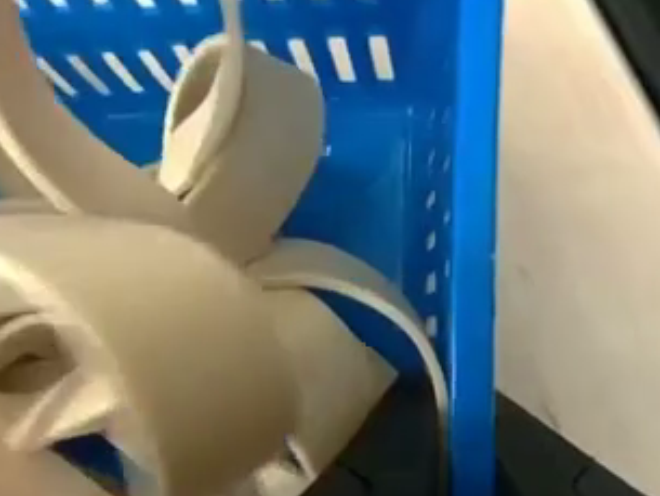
Out of pixel column 500, row 386 and the basket wall at column 477, row 154, which one is the farther away?
pixel column 500, row 386
Which has more distance from the camera: pixel column 200, row 215 or pixel column 83, row 20?
pixel column 83, row 20
Please estimate how far pixel column 200, row 215 lies from the basket wall at column 477, row 154.
approximately 1.9 inches
Guess how far pixel column 513, row 33 is from the lens.
approximately 5.9 inches
Is the distance from the camera to pixel column 474, row 432 smaller than the distance from the camera to pixel column 195, row 87? Yes or no?
yes
What's the 3D distance pixel column 474, row 432 to pixel column 500, row 386?
approximately 2.5 inches
